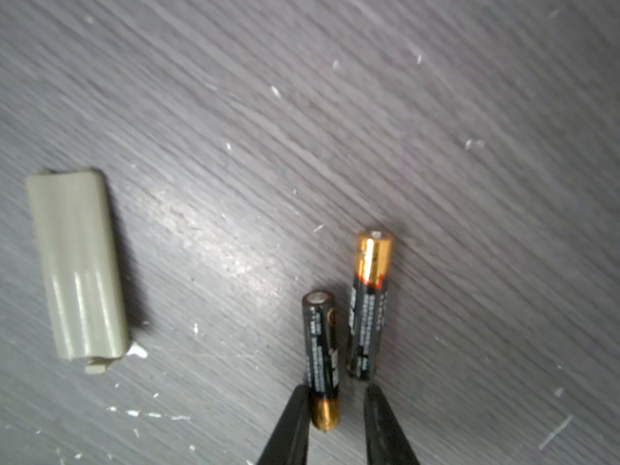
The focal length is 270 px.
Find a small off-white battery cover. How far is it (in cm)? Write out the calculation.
Position in the image: (67, 198)
Endpoints: (63, 174), (99, 373)
Size in the image = sqrt((99 - 63)^2 + (373 - 174)^2) = 202 px
Actual size ≈ 6.1 cm
Depth = focal length * actual size / size in the image = 270 * 6.1 / 202 = 8.2 cm
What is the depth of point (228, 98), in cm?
7.4
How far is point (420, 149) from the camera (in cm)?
7.4
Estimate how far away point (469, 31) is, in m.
0.066
